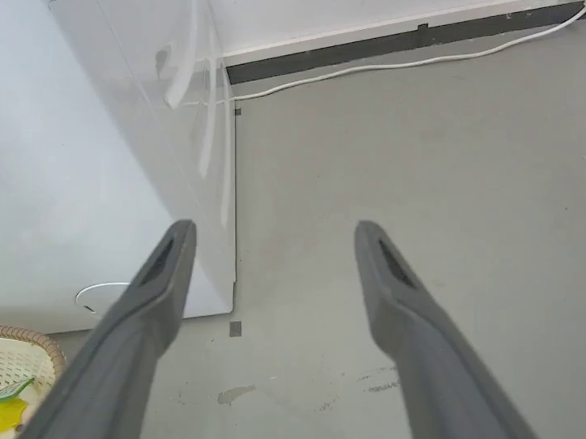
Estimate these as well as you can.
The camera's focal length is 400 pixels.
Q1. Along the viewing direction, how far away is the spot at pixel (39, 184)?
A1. 11.2in

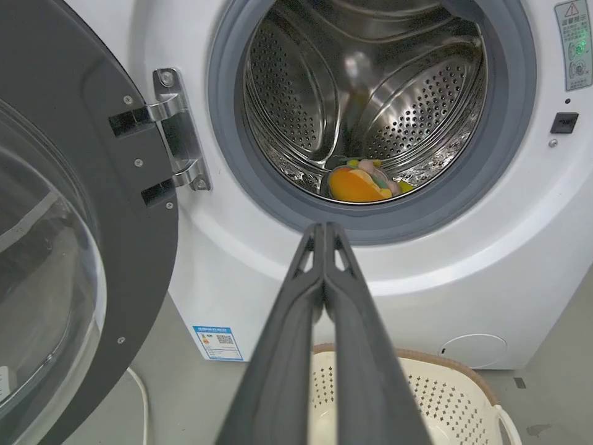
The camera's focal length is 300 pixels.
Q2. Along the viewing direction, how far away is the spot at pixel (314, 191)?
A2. 21.0in

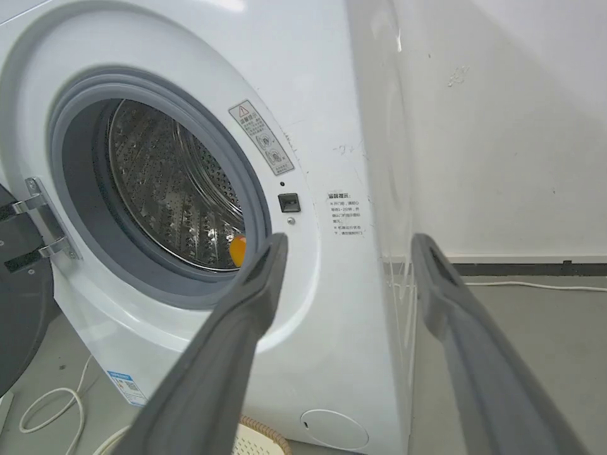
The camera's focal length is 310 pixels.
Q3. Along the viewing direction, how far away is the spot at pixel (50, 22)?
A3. 13.3in

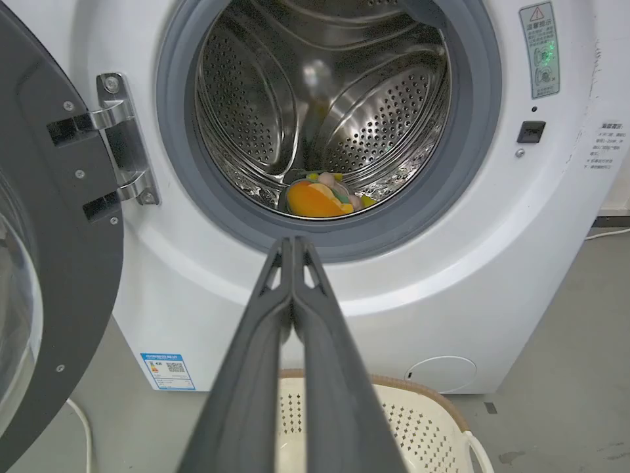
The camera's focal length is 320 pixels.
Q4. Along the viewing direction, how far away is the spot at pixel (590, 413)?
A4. 22.3in

